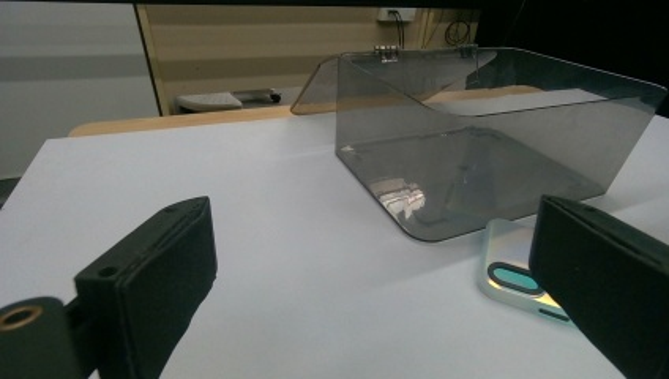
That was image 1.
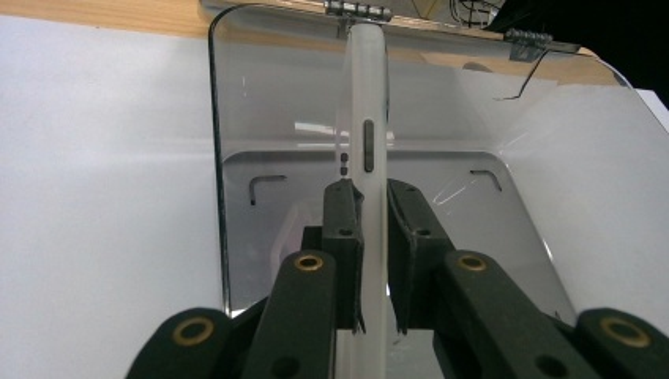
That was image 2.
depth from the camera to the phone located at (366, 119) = 9.7 cm
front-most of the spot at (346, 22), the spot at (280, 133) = the spot at (346, 22)
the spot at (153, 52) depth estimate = 22.7 cm
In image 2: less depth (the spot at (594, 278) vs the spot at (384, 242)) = the spot at (384, 242)
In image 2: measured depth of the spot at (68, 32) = 21.5 cm
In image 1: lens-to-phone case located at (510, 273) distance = 21.4 cm
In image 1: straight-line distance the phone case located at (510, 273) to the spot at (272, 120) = 31.4 cm
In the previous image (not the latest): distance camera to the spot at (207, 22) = 122.0 cm
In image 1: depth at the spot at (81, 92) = 116.0 cm
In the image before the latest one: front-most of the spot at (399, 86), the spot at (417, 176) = the spot at (417, 176)
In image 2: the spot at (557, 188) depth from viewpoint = 23.8 cm
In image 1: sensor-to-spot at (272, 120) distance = 42.4 cm
